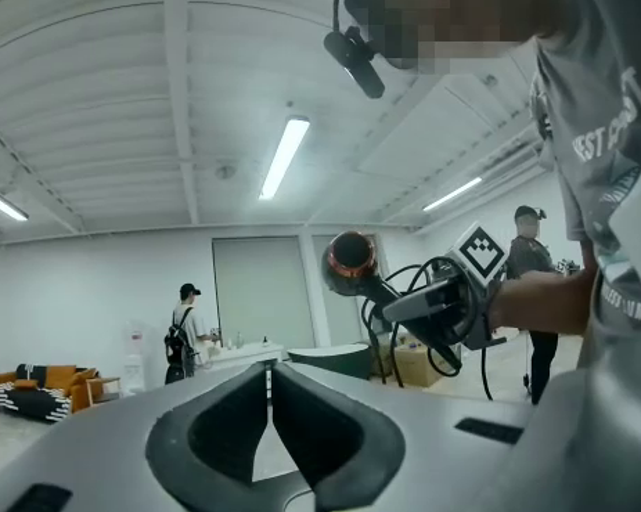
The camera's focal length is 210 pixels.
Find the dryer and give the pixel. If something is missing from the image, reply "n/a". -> (x=353, y=263)
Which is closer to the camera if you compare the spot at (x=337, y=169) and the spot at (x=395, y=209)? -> The spot at (x=337, y=169).
